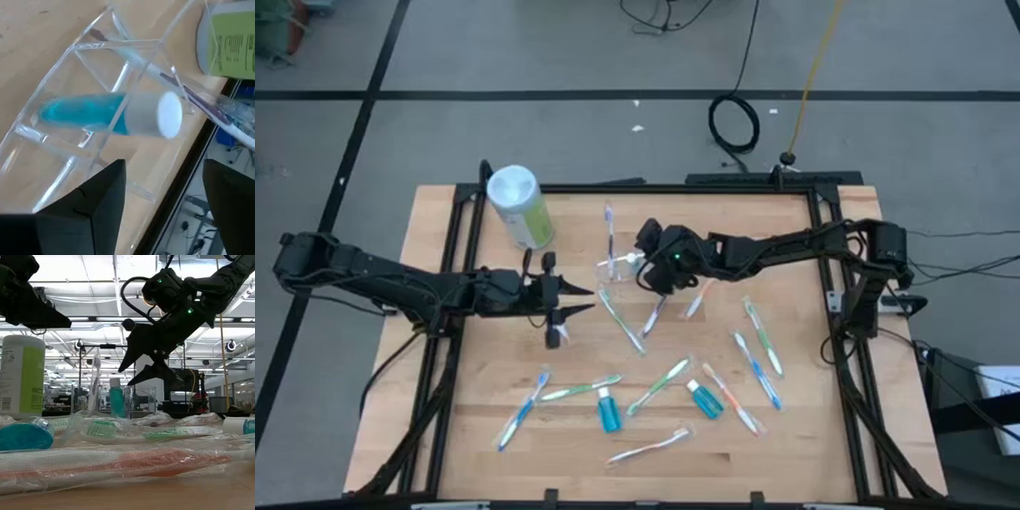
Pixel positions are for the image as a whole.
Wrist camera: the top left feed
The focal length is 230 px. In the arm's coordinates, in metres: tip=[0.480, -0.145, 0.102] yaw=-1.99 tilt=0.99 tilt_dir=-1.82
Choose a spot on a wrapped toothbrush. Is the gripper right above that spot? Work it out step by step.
Wrapped toothbrush: pixel (254, 144)
Where the gripper would land: (43, 138)
Gap right in the image ≈ 0.082 m
Gap up in the image ≈ -0.004 m
Image right, in the arm's axes = (cos(yaw), sin(yaw)) = (cos(-1.99), sin(-1.99)) = (-0.407, -0.913)
Image up, in the arm's axes = (-sin(yaw), cos(yaw)) = (0.913, -0.407)
Move = gap right × image right + gap up × image up = 0.082 × (-0.407, -0.913) + (-0.004) × (0.913, -0.407) = (-0.037, -0.073) m
Target = tip + move = (0.480, -0.145) + (-0.037, -0.073) = (0.443, -0.218) m
Distance to move = √((-0.037)² + (-0.073)²) = 0.082 m
Lined up (within 0.02 m)? 0.082 ≥ 0.02, so no
